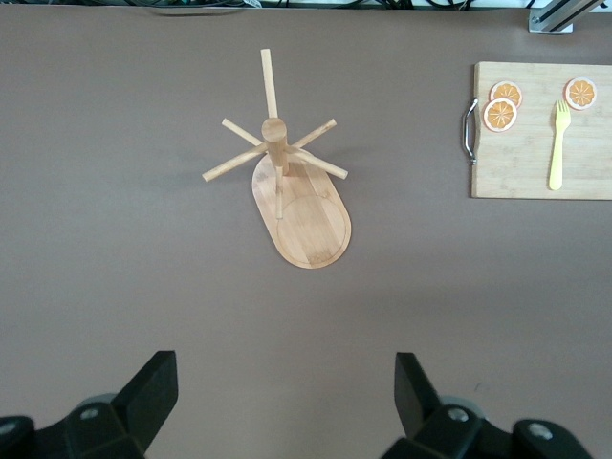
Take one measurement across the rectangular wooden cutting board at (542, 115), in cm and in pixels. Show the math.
Physical size ≈ 23.7 cm
Edge pixels: (541, 198), (544, 65)
Size in pixels = √((544 - 541)² + (198 - 65)²) = 133 px
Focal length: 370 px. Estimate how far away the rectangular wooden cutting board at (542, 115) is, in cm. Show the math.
Distance = focal length × physical size / size in pixels = 370 × 23.7 / 133 = 65.9 cm
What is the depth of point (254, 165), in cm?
64.5
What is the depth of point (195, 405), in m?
0.658
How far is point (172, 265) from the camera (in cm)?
64.5
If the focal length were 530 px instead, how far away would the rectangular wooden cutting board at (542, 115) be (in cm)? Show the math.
Distance = focal length × physical size / size in pixels = 530 × 23.7 / 133 = 94.4 cm
